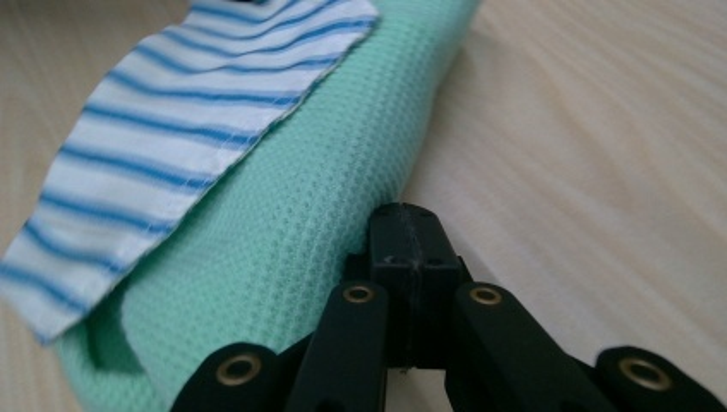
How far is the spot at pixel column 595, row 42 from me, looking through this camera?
around 146 mm

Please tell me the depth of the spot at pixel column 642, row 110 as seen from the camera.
around 132 mm

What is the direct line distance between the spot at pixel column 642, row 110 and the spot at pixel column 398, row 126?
around 91 mm

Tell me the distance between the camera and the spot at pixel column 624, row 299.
around 108 mm

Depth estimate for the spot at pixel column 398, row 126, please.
around 116 mm

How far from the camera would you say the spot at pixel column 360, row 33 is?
around 114 mm

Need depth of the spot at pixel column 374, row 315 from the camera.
around 63 mm

